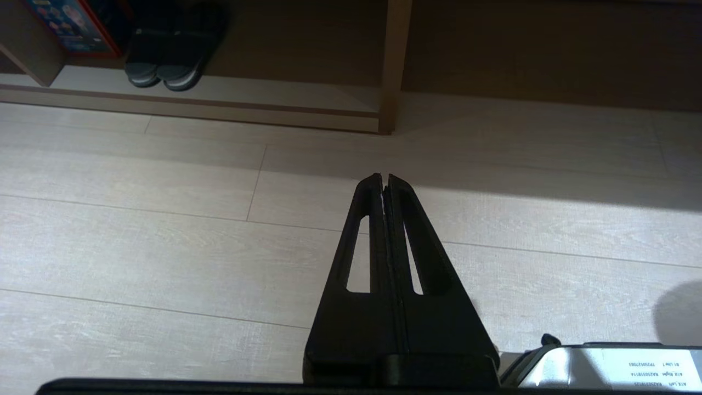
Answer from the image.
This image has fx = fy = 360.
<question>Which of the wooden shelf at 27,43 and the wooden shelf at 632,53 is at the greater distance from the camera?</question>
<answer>wooden shelf at 632,53</answer>
